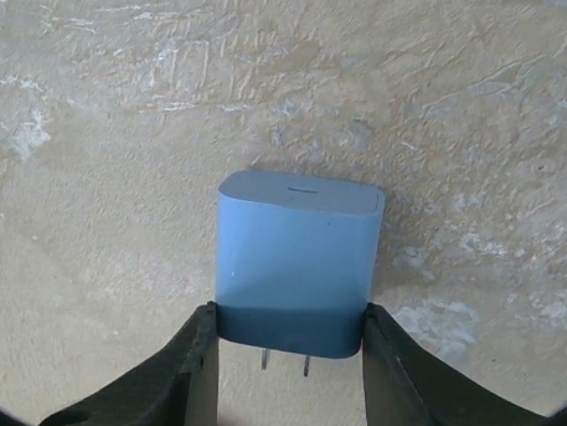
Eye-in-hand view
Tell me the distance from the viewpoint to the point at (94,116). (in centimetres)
approx. 15.9 cm

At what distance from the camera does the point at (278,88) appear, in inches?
approx. 5.8 in

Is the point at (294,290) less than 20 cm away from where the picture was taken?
yes

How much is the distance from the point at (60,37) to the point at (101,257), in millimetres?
approx. 67 mm

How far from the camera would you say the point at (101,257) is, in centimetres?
approx. 17.5 cm

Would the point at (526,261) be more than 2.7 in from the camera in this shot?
yes

